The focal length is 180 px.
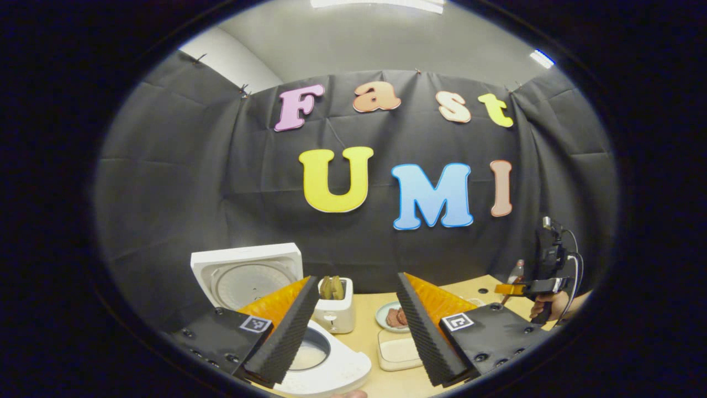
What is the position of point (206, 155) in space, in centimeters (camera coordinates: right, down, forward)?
(-80.8, -29.5, 69.0)

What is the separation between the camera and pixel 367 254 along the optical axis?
30.19 inches

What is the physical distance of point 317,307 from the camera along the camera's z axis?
0.46m

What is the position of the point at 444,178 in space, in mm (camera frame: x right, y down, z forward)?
(405, -121, 704)

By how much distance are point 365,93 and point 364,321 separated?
1.25 meters

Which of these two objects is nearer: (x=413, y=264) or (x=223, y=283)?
(x=223, y=283)

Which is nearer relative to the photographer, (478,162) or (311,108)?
(478,162)

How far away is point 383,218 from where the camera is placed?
0.75 m

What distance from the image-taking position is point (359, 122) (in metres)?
0.81

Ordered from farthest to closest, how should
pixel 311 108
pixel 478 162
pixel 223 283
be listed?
pixel 311 108 > pixel 478 162 > pixel 223 283

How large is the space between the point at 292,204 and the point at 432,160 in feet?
2.27

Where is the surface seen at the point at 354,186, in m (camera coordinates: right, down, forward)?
(0.006, -0.081, 0.772)

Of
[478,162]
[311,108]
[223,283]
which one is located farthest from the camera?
[311,108]

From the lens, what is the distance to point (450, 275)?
73.9 cm

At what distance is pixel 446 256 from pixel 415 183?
0.42 meters

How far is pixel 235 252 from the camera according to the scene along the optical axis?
0.922 ft

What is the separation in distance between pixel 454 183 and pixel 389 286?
24.93 inches

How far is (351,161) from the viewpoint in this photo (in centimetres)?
78.2

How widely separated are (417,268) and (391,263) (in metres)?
0.14

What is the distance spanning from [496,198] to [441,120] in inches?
20.66

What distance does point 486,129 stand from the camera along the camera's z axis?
2.224 ft

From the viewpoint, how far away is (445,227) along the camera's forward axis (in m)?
0.72

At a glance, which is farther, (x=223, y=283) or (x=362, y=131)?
(x=362, y=131)
